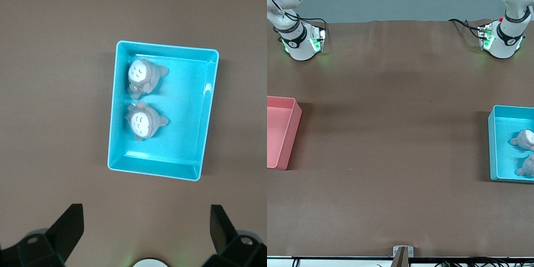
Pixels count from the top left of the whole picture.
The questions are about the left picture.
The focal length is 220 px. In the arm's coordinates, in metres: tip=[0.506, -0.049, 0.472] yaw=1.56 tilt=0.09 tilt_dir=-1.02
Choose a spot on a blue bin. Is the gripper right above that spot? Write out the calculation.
Blue bin: at (208, 111)
Going straight down, the gripper lands at: (169, 135)
Offset right in the image ≈ 0.098 m
Offset up in the image ≈ 0.069 m
Image right, in the arm's axes = (cos(yaw), sin(yaw)) = (cos(1.56), sin(1.56)) = (0.011, 1.000)
Image up, in the arm's axes = (-sin(yaw), cos(yaw)) = (-1.000, 0.011)
Move = offset right · image right + offset up · image up = 0.098 · (0.011, 1.000) + 0.069 · (-1.000, 0.011) = (-0.068, 0.099) m
New position = tip + move = (0.506, -0.049) + (-0.068, 0.099) = (0.438, 0.050) m
Length of the move = √((-0.068)² + 0.099²) = 0.120 m
Lined up (within 0.02 m)? 0.120 ≥ 0.02, so no
